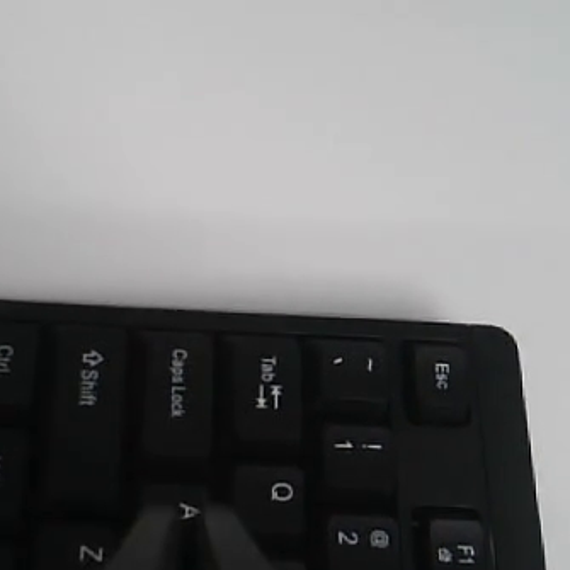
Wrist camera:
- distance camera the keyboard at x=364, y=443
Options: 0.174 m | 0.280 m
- 0.174 m
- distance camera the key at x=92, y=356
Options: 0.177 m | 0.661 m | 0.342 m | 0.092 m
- 0.177 m
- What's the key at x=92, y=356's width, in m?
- 0.014 m.
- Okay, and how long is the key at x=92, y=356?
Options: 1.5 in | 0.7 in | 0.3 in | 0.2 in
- 1.5 in
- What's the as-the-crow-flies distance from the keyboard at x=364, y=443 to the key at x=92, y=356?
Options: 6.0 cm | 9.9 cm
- 6.0 cm
